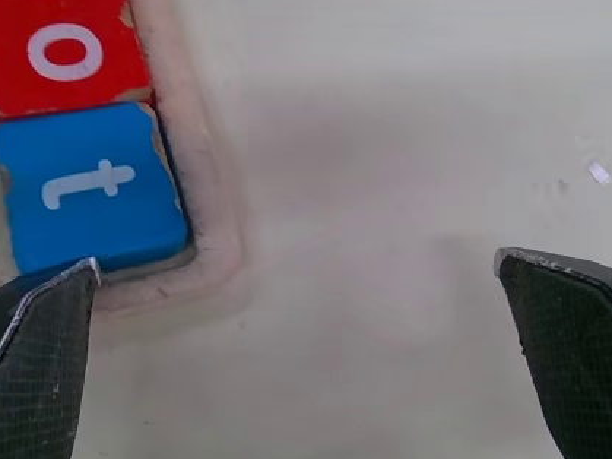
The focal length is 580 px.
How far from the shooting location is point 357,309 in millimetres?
119

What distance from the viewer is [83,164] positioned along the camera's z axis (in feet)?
0.35

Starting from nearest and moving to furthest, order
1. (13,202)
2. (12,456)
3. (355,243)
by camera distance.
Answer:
(12,456) < (13,202) < (355,243)

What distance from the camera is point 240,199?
119 mm

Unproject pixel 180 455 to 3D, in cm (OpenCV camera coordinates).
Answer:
(-2.2, 4.0, 9.9)

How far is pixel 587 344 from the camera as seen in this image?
0.08 metres

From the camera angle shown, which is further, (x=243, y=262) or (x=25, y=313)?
(x=243, y=262)

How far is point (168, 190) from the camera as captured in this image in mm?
110

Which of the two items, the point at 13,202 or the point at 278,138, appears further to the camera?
the point at 278,138

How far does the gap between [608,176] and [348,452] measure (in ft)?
0.31

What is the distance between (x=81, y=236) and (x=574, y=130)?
4.74 inches

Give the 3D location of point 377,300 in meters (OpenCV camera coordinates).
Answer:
(0.015, 0.015, 0.121)

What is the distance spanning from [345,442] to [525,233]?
63 mm

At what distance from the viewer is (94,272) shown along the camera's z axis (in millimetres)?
97

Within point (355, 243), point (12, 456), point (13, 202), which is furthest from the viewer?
point (355, 243)

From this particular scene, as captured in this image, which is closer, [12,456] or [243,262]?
[12,456]

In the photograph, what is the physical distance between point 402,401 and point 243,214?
0.05 metres

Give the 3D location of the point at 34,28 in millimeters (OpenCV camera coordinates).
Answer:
(-55, -41, 112)

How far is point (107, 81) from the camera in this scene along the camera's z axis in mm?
113

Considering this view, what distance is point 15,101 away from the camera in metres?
0.11

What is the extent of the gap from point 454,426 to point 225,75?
0.09 metres

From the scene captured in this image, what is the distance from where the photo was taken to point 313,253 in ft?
0.40

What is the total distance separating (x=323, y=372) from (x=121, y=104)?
0.218ft
